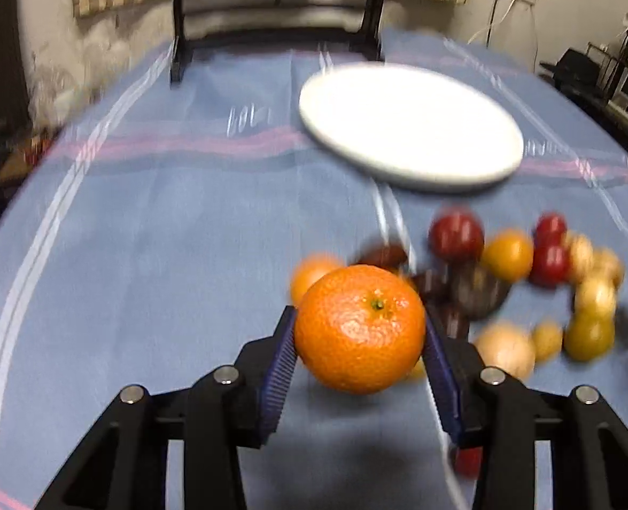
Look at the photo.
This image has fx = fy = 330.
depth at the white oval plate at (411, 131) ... 13.3 in
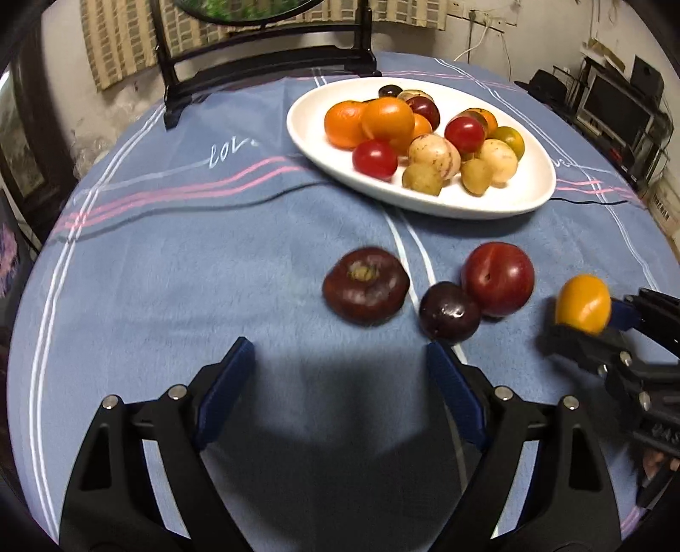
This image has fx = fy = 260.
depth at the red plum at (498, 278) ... 4.3 in
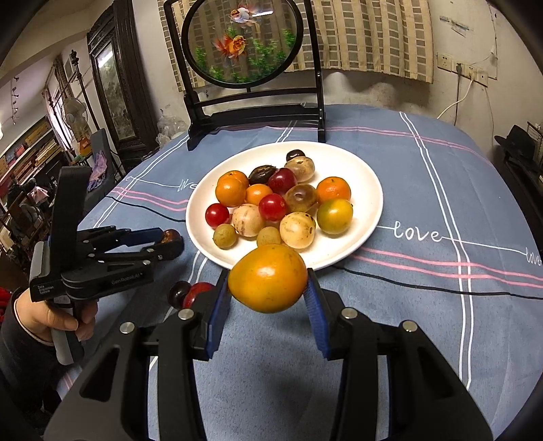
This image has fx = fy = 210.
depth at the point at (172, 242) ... 8.3 in
